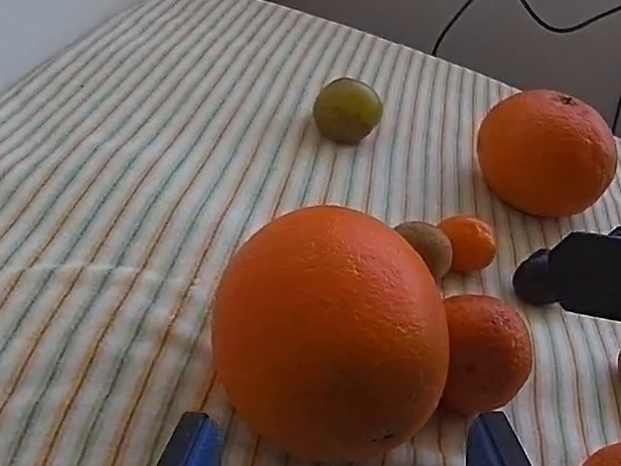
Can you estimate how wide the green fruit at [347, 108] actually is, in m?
Approximately 0.032 m.

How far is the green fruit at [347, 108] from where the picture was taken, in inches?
Approximately 11.5 in.

